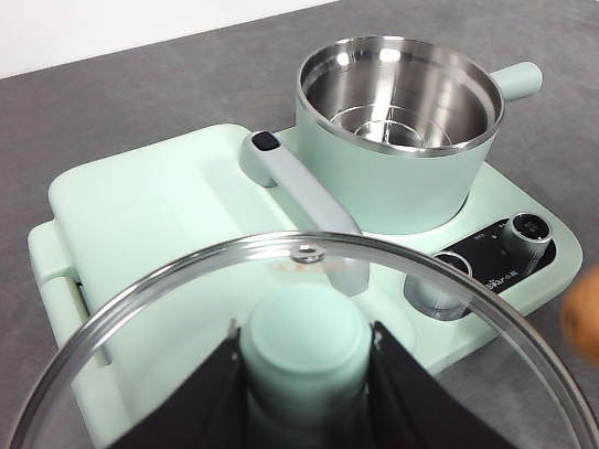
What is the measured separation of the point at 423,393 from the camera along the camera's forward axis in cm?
8.7

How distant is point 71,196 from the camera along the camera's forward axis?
1.183ft

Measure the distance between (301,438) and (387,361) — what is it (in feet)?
0.09

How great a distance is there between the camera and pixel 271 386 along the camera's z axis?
0.10 m

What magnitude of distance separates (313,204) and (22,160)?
35.4 cm

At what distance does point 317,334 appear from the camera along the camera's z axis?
10.9cm

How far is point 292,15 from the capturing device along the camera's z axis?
0.76 meters

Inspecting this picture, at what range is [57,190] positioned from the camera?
0.36 m

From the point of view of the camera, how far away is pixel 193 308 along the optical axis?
0.596 ft

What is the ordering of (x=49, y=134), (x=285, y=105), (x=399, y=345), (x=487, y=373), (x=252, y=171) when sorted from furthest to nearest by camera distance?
1. (x=285, y=105)
2. (x=49, y=134)
3. (x=252, y=171)
4. (x=487, y=373)
5. (x=399, y=345)

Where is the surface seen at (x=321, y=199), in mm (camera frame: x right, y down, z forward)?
(14, -16, 317)

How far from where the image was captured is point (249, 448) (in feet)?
0.37

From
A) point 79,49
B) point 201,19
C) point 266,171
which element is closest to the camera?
point 266,171

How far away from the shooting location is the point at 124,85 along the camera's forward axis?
0.61 metres

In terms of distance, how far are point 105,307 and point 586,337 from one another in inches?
9.40

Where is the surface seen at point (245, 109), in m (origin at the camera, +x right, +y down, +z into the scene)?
(-0.064, -0.135, 0.590)

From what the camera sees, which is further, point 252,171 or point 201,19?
point 201,19

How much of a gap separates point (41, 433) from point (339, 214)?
203mm

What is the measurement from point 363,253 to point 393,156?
158mm

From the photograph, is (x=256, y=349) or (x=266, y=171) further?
(x=266, y=171)

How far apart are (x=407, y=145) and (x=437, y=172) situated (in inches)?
3.84

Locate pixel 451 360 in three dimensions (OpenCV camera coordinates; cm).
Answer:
(5.4, 4.9, 17.9)

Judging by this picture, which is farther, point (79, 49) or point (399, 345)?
point (79, 49)
